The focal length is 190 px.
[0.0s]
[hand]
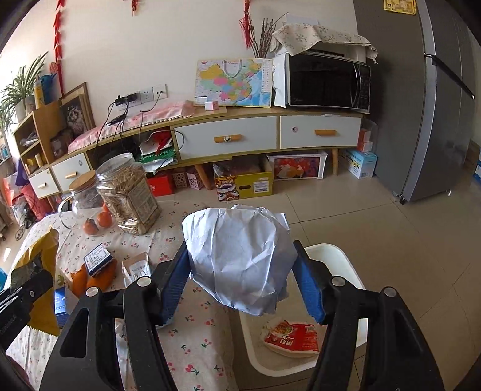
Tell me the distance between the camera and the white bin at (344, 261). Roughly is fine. 32 cm
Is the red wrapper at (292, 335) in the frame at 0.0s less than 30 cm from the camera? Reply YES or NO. NO
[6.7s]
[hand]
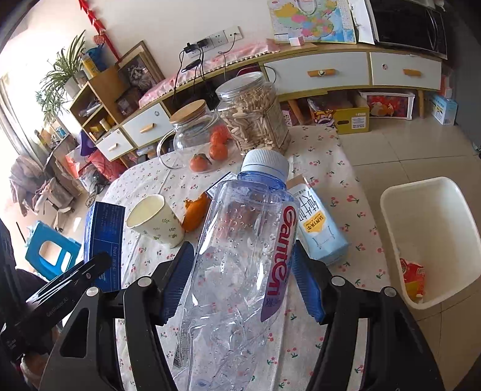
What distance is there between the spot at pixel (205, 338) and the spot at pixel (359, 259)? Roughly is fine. 19 cm
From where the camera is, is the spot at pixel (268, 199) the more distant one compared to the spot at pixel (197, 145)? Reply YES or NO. NO
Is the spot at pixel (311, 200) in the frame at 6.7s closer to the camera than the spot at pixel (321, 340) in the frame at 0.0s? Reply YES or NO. YES
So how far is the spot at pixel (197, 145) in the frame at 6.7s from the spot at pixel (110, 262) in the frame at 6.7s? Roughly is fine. 27 cm
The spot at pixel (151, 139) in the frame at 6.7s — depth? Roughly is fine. 105 cm
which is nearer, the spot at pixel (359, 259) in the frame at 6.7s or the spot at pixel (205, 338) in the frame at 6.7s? the spot at pixel (205, 338) in the frame at 6.7s
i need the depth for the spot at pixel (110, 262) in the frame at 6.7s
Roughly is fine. 15 cm
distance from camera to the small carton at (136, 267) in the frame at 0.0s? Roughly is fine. 24 cm
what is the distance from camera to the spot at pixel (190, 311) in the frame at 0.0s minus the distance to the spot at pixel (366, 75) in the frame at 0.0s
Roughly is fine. -40 cm
